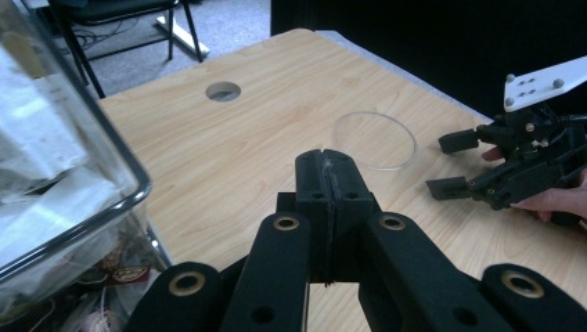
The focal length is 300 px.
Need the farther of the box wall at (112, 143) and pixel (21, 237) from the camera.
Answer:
pixel (21, 237)
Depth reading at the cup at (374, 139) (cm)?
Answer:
28.3 cm
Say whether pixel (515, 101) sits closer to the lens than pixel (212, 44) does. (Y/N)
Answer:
Y
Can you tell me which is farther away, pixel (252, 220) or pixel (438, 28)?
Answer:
pixel (438, 28)
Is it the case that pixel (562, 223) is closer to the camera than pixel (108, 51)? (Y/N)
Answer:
Y
